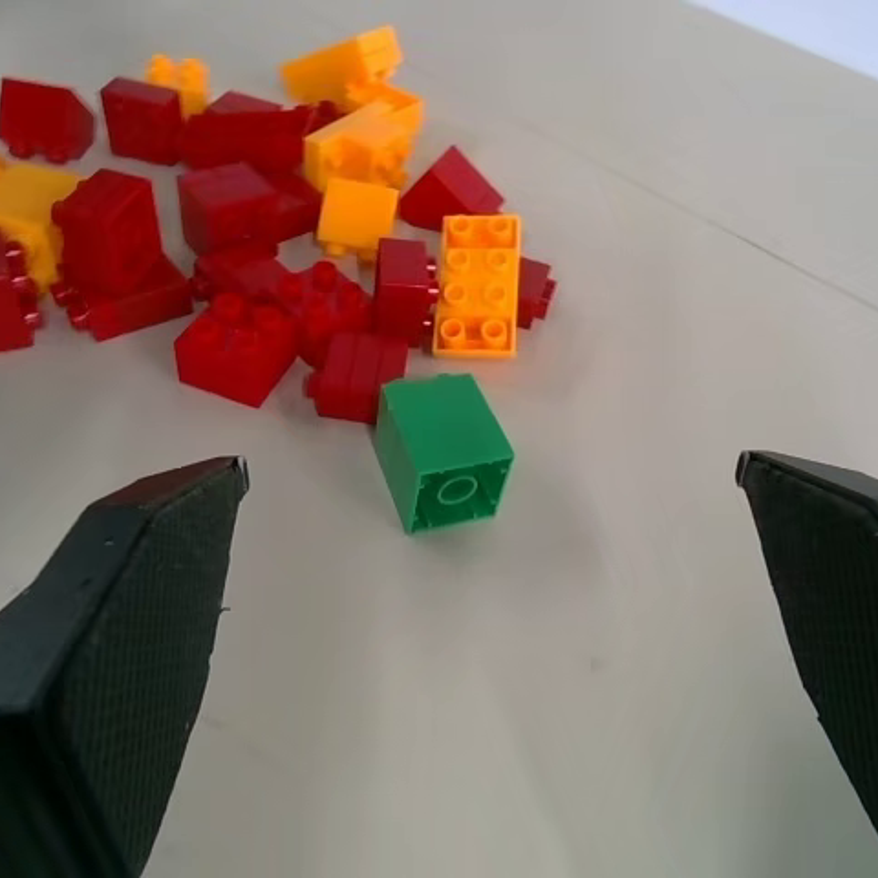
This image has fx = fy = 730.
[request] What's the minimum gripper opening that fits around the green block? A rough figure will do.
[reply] About 45 mm, judging by the image.
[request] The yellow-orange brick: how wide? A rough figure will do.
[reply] I'd put it at 31 mm.
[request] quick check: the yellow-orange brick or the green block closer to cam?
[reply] Closer: the green block
